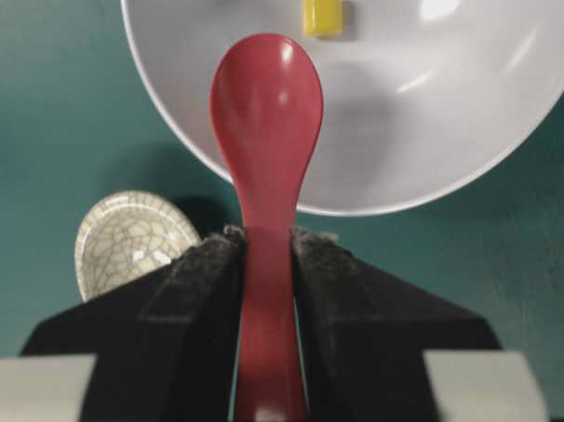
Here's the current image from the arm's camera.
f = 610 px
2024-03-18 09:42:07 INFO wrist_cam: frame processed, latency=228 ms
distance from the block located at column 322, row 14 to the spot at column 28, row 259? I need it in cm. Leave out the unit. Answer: 20.1
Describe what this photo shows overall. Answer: A dark gripper holds a glossy pink-red spoon above a dark green surface. Behind it is a large white bowl with a small yellow block inside. A smaller cream bowl with a crackled pattern sits to the left.
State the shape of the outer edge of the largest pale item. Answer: Round and curved
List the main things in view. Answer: Spoon, white bowl, small crackled bowl, yellow block, gripper
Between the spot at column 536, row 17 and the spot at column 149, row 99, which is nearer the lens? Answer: spot at column 536, row 17
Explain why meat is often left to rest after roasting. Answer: Resting helps the meat keep more of its juices when it is sliced.
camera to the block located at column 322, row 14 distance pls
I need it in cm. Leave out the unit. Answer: 25.1
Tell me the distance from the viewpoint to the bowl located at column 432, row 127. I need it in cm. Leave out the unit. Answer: 23.9
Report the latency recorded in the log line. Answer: The recorded latency is 228 ms.
